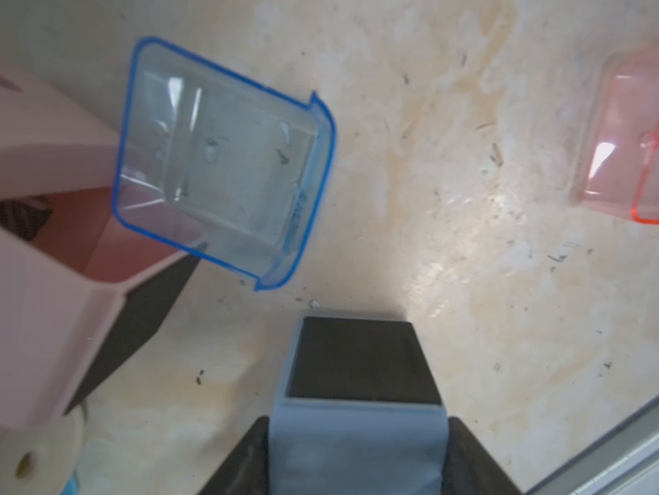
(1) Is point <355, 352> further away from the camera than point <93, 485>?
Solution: Nope
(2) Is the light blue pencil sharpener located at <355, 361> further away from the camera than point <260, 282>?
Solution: Nope
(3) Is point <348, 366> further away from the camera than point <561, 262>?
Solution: Nope
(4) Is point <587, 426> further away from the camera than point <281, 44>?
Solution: Yep
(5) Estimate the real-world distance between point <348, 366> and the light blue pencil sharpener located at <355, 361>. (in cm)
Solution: Around 0.4 cm
